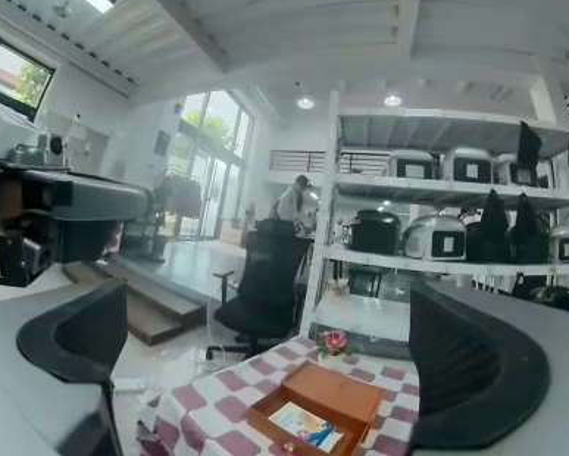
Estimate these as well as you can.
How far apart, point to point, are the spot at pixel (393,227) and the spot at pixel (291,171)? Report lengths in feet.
17

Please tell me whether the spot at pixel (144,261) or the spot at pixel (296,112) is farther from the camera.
spot at pixel (296,112)

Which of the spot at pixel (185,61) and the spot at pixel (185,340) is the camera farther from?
spot at pixel (185,61)

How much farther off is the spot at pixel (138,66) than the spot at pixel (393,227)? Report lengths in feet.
3

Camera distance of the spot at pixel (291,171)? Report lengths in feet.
20

